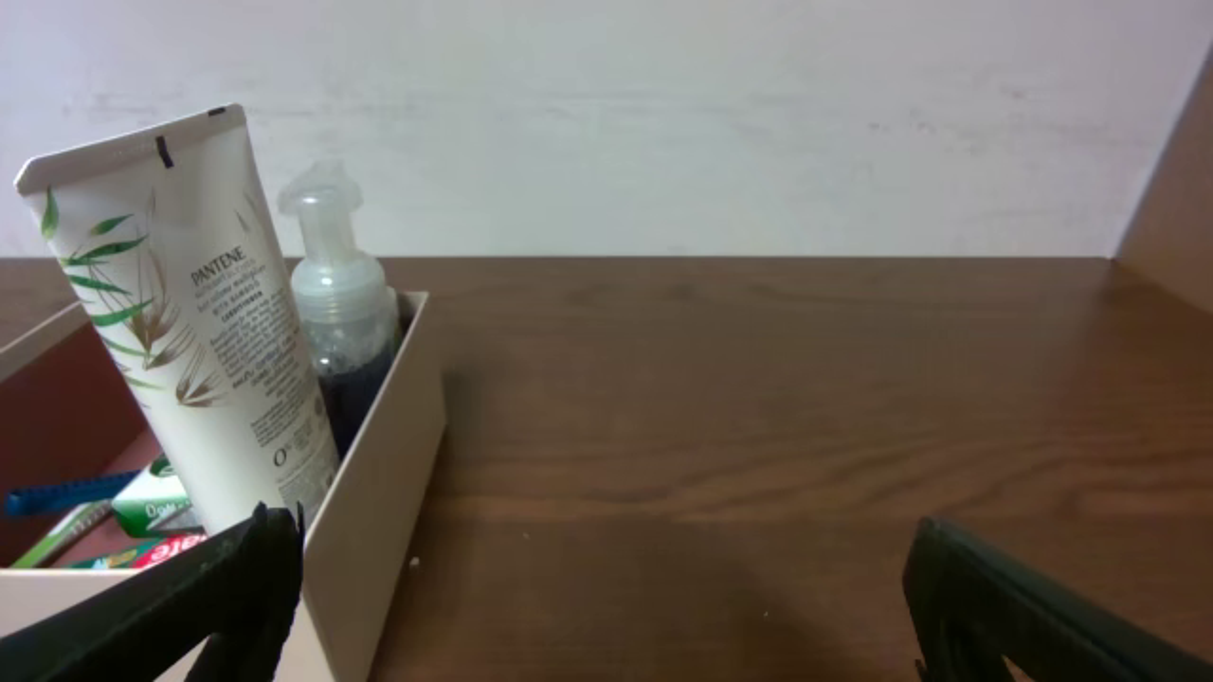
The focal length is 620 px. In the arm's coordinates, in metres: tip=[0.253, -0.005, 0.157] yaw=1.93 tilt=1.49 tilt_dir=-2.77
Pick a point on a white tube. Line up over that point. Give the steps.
White tube: pixel (144, 199)
Where the gripper would land: below the picture
Offset right in the picture ≈ -0.119 m
Offset up in the picture ≈ 0.090 m
Picture right, in the arm's axes = (cos(yaw), sin(yaw)) = (cos(1.93), sin(1.93)) = (-0.352, 0.936)
Picture up, in the arm's axes = (-sin(yaw), cos(yaw)) = (-0.936, -0.352)
Move = offset right × picture right + offset up × picture up = -0.119 × (-0.352, 0.936) + 0.090 × (-0.936, -0.352) = (-0.042, -0.143) m
Target = tip + move = (0.253, -0.005) + (-0.042, -0.143) = (0.211, -0.148) m
Distance to move = √((-0.042)² + (-0.143)²) = 0.149 m
Lined up before the move (within 0.02 m)? 0.149 ≥ 0.02, so no
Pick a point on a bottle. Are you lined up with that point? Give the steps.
Bottle: pixel (338, 285)
Where the gripper would land: below the picture
Offset right in the picture ≈ -0.121 m
Offset up in the picture ≈ 0.185 m
Picture right, in the arm's axes = (cos(yaw), sin(yaw)) = (cos(1.93), sin(1.93)) = (-0.352, 0.936)
Picture up, in the arm's axes = (-sin(yaw), cos(yaw)) = (-0.936, -0.352)
Move = offset right × picture right + offset up × picture up = -0.121 × (-0.352, 0.936) + 0.185 × (-0.936, -0.352) = (-0.131, -0.178) m
Target = tip + move = (0.253, -0.005) + (-0.131, -0.178) = (0.122, -0.183) m
Distance to move = √((-0.131)² + (-0.178)²) = 0.221 m
Lined up (within 0.02 m)? 0.221 ≥ 0.02, so no
